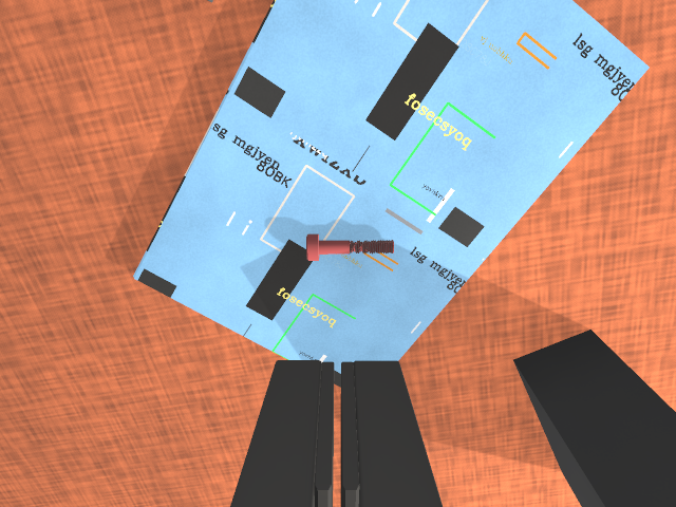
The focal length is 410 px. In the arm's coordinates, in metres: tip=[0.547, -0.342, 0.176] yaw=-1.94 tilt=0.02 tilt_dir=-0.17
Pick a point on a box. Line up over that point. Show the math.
Box: at (602, 424)
Going straight down, the gripper lands at: (339, 244)
Gap right in the image ≈ 0.103 m
Gap up in the image ≈ -0.061 m
Image right, in the arm's axes = (cos(yaw), sin(yaw)) = (cos(-1.94), sin(-1.94)) = (-0.361, -0.933)
Image up, in the arm's axes = (-sin(yaw), cos(yaw)) = (0.933, -0.361)
Move = gap right × image right + gap up × image up = 0.103 × (-0.361, -0.933) + (-0.061) × (0.933, -0.361) = (-0.094, -0.074) m
Goal = tip + move = (0.547, -0.342) + (-0.094, -0.074) = (0.453, -0.416) m
Length of the move = √((-0.094)² + (-0.074)²) = 0.120 m
Lined up before the move (within 0.02 m)? 0.120 ≥ 0.02, so no
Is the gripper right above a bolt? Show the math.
Bolt: at (343, 246)
Going straight down, the gripper lands at: (339, 244)
Gap right in the image ≈ 0.001 m
Gap up in the image ≈ -0.001 m
Image right, in the arm's axes = (cos(yaw), sin(yaw)) = (cos(-1.94), sin(-1.94)) = (-0.361, -0.933)
Image up, in the arm's axes = (-sin(yaw), cos(yaw)) = (0.933, -0.361)
Move = gap right × image right + gap up × image up = 0.001 × (-0.361, -0.933) + (-0.001) × (0.933, -0.361) = (-0.001, -0.001) m
Goal = tip + move = (0.547, -0.342) + (-0.001, -0.001) = (0.546, -0.343) m
Length of the move = √((-0.001)² + (-0.001)²) = 0.001 m
Lined up (within 0.02 m)? 0.001 < 0.02, so yes
